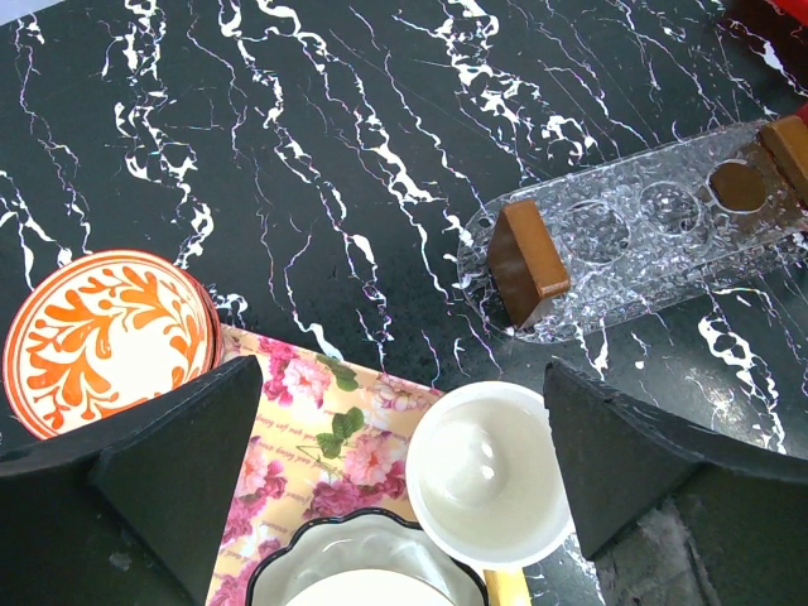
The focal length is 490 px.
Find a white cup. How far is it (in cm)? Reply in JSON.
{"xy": [484, 474], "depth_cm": 29.6}
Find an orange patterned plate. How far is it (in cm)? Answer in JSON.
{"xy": [110, 333], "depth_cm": 31.3}
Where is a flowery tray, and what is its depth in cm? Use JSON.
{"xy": [335, 422], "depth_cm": 32.7}
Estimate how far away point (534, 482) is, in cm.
24.7
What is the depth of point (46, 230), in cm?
37.4
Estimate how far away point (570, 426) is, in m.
0.127
